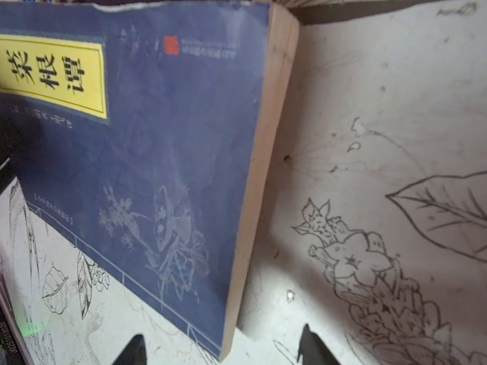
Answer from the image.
1. Facing the same way as the lens, would the book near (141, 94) be off to your left or right?
a) left b) right
a
2. To put the book dead centre, is aiming the camera a bit more to the left the correct fix?
a) yes b) no
a
